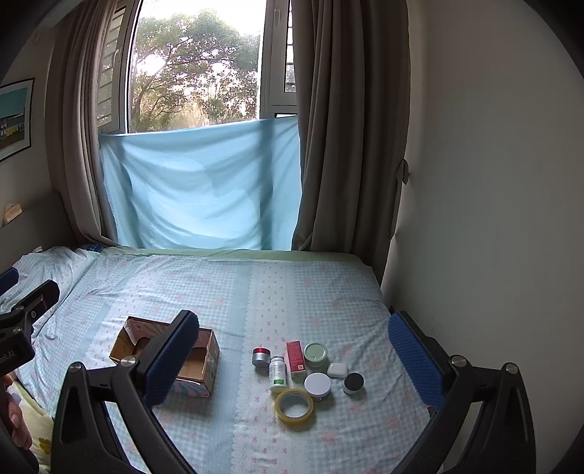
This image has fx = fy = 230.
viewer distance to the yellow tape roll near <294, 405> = 19.0 in
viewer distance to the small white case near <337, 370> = 22.0 in
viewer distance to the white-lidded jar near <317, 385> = 19.4 in
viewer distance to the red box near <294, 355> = 23.0 in
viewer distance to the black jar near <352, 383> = 19.7 in
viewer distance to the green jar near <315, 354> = 23.2 in
